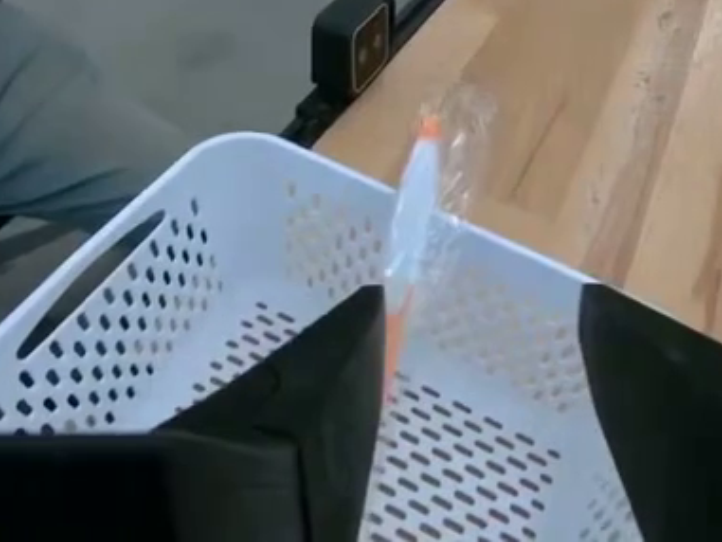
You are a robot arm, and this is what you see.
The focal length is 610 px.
**Question:** How distant is the wrapped orange toothbrush at pixel (415, 230) from the gripper fingertips? Measure in inches.
**Answer:** 3.8in

